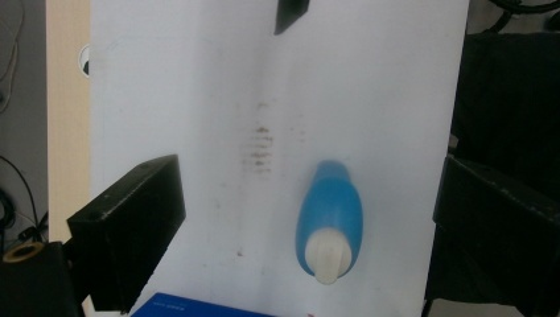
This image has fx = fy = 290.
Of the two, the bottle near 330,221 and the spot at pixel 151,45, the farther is the spot at pixel 151,45.
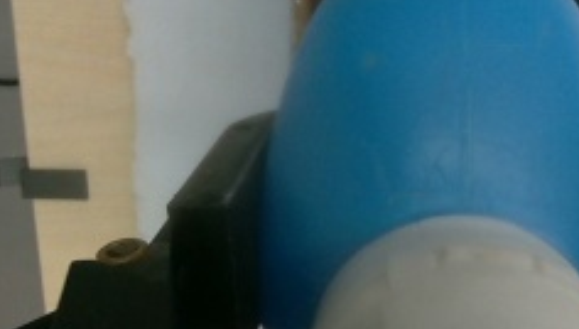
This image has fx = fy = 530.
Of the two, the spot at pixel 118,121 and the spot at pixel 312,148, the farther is the spot at pixel 118,121.
